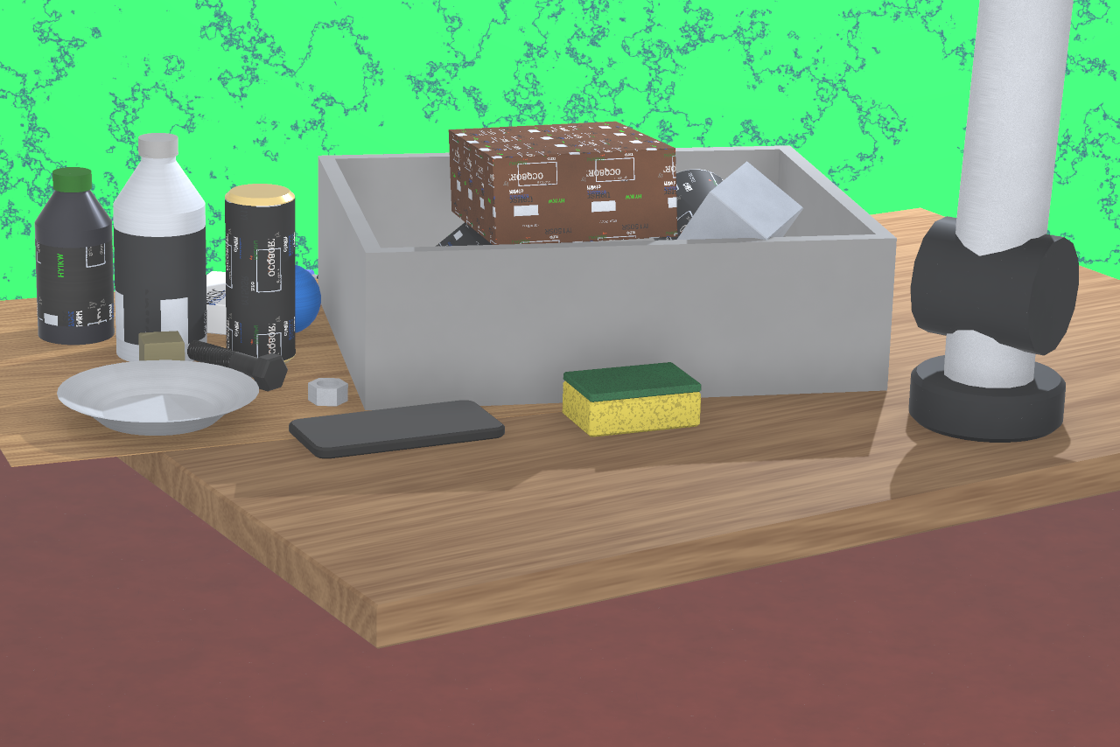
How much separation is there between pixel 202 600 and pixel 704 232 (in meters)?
1.655

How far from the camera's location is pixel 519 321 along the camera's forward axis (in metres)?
2.141

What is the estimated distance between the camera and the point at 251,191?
7.236ft

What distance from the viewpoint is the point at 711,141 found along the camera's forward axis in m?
4.547

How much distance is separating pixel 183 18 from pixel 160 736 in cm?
156.4

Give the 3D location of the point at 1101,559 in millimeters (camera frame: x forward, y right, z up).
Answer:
(3911, 727, -250)

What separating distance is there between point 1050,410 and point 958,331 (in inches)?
3.45

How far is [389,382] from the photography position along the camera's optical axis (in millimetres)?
2136

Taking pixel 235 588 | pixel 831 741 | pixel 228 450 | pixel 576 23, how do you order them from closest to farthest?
pixel 228 450 → pixel 831 741 → pixel 235 588 → pixel 576 23

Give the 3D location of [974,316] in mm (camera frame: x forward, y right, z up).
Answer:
(2096, 298, 41)

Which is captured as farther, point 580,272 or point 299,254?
point 299,254

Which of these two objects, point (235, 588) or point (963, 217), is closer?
point (963, 217)

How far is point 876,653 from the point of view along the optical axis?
3.585m

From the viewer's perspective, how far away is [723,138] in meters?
4.545

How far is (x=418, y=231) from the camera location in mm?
2405

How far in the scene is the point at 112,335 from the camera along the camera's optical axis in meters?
2.296

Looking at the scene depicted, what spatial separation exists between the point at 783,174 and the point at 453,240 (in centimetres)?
29.8
